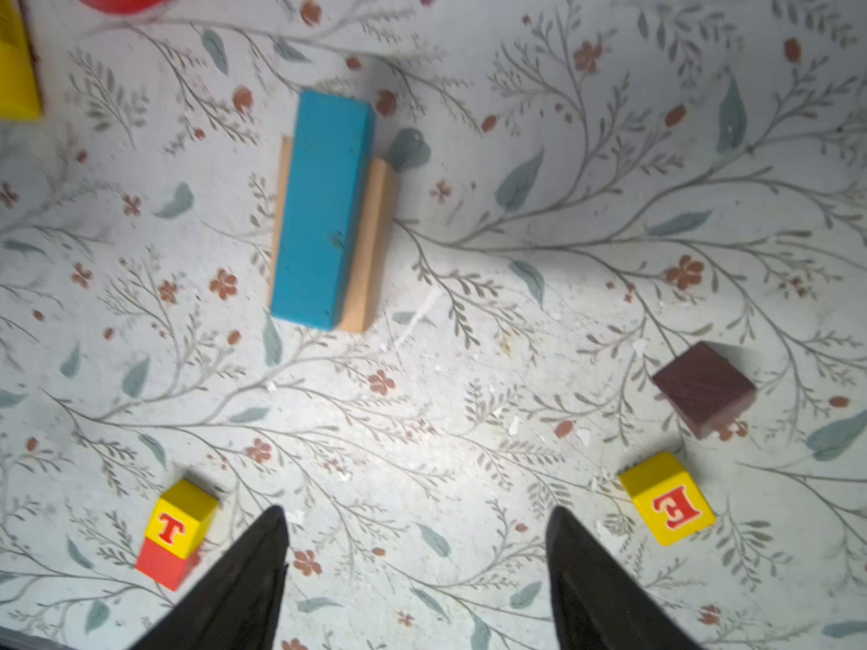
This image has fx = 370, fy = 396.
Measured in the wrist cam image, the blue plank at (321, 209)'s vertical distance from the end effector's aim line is 2.3 inches up.
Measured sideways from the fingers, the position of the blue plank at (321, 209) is 1.5 inches left.
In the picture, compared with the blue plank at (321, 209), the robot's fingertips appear lower.
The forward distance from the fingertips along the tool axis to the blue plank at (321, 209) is 3.7 inches.
